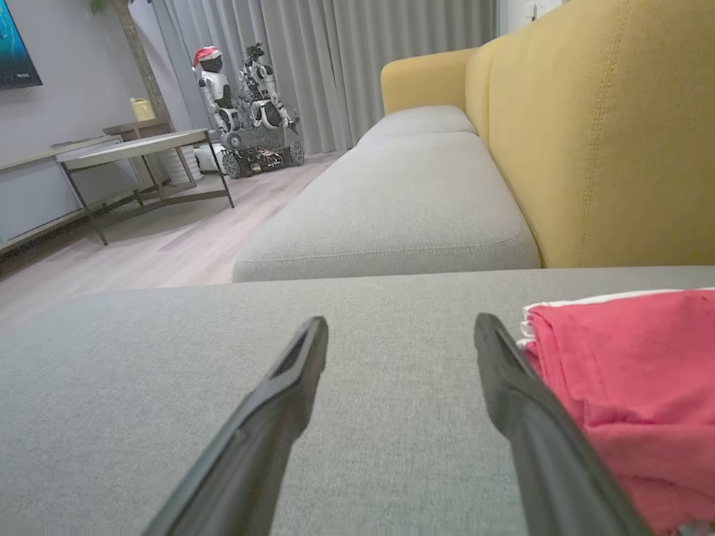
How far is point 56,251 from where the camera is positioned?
224.6 cm

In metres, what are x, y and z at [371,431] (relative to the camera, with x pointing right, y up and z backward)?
(0.009, -0.108, -0.235)

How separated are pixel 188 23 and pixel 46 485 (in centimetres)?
424.3

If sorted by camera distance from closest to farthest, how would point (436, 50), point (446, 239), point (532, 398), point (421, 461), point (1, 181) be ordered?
point (532, 398)
point (421, 461)
point (446, 239)
point (1, 181)
point (436, 50)

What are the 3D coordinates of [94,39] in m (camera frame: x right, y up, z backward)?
(-1.901, 1.657, -2.900)

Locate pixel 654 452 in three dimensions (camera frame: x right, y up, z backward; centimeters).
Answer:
(11.3, -7.0, -12.2)

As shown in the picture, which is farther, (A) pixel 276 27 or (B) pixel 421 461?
(A) pixel 276 27

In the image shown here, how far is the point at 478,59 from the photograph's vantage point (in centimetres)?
175.8

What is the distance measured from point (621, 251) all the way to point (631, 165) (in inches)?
4.68

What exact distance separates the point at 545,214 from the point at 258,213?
1876 mm

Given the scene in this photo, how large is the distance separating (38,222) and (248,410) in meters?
2.717

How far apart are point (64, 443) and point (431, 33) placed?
374.8 centimetres

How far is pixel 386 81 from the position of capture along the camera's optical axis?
2736mm

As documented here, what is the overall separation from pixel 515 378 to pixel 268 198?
2.536 m

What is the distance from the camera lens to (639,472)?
0.128 m

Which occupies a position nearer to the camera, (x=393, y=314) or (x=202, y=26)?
(x=393, y=314)

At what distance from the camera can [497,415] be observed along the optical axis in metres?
0.079

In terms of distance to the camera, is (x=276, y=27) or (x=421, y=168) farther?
(x=276, y=27)

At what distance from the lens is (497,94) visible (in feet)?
3.731

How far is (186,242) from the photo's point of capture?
6.401 feet

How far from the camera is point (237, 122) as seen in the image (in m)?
3.546

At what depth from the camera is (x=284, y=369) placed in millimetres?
91

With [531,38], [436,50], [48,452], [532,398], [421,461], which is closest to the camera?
[532,398]
